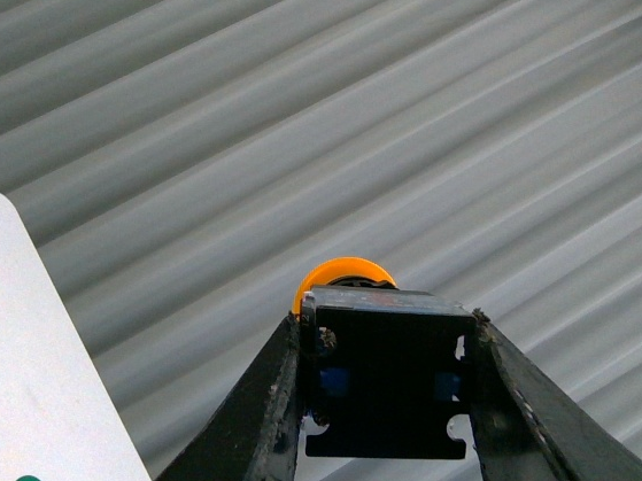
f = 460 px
The spot at pixel (x=91, y=6) appears at a camera distance of 115.5 centimetres.
The distance of the yellow button at pixel (x=352, y=268) from the spot at pixel (x=278, y=217) is about 84.8 centimetres.
As the crow flies, the spot at pixel (x=372, y=162) to the spot at pixel (x=91, y=31) is 77.7 centimetres.
